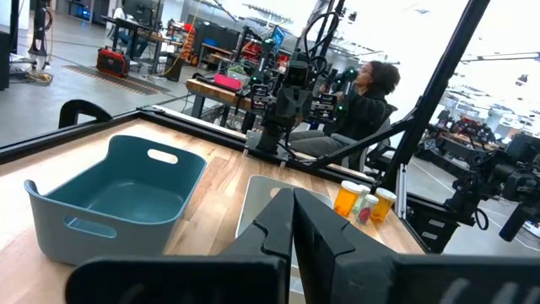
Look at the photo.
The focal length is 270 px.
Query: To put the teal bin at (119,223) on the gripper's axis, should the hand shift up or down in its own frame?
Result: Down.
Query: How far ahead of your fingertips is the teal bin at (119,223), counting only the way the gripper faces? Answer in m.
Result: 0.119 m.
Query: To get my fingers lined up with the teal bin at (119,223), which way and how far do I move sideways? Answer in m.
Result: Left 0.153 m.
